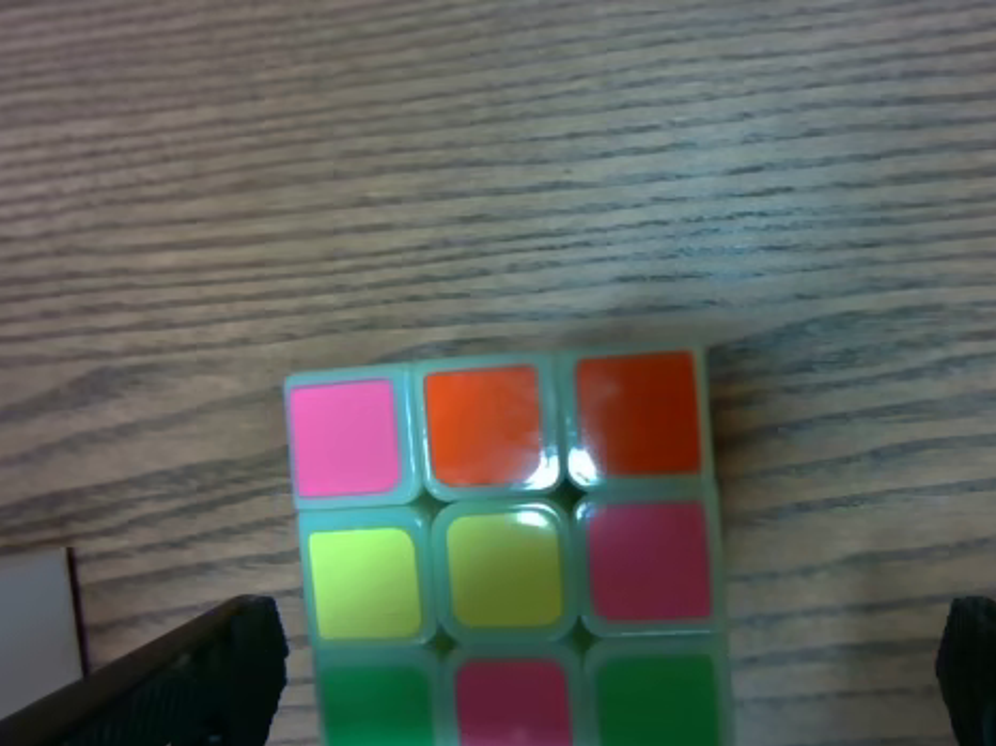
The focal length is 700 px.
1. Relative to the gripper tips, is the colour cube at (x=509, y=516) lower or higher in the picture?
higher
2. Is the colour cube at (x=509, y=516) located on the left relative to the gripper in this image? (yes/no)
yes
